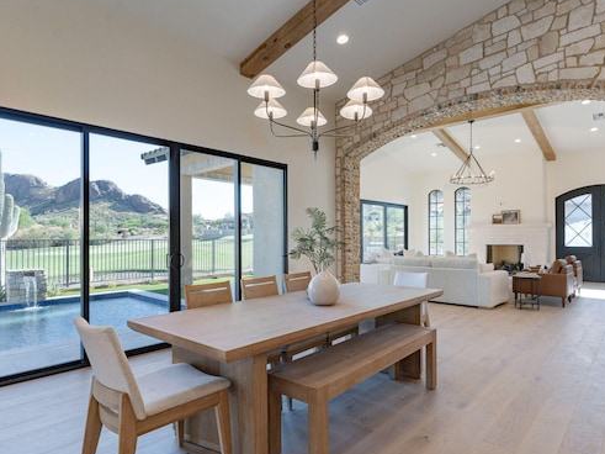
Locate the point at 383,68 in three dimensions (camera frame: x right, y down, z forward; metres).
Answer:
(1.26, -2.42, 5.72)

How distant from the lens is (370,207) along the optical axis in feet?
35.2

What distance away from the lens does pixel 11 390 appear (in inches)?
126

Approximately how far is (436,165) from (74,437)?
11.0 meters

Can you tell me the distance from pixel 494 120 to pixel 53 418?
880cm

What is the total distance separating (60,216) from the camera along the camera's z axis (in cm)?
372

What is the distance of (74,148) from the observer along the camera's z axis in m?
3.77

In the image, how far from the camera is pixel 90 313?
12.7 feet

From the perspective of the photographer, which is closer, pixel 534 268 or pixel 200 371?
pixel 200 371

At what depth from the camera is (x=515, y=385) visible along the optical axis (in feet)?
9.80

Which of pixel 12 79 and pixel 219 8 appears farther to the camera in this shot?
pixel 219 8

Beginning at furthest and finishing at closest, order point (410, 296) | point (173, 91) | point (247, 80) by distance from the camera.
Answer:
point (247, 80), point (173, 91), point (410, 296)

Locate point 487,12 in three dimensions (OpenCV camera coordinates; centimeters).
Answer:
(243, -279, 480)

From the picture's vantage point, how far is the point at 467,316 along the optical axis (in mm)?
5520

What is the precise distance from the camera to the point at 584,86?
4096mm

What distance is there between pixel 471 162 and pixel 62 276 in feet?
32.6

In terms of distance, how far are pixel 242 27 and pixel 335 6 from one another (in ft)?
3.65

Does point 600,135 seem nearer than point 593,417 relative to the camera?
No

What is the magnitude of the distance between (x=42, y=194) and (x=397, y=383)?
362 cm

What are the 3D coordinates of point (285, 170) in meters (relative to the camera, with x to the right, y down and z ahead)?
(-0.25, -0.84, 5.69)

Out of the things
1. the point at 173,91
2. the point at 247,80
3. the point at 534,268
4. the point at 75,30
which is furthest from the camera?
the point at 534,268

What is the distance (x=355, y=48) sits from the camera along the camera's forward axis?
5060mm

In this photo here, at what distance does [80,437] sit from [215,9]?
3.98 metres
